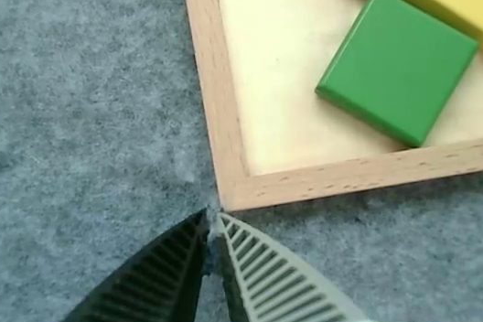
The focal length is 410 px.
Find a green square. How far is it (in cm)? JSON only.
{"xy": [395, 70], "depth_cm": 11.8}
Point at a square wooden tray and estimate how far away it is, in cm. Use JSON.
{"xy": [271, 14], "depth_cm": 13.1}
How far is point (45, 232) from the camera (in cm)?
13.5
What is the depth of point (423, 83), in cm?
11.8
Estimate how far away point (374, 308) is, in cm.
12.6
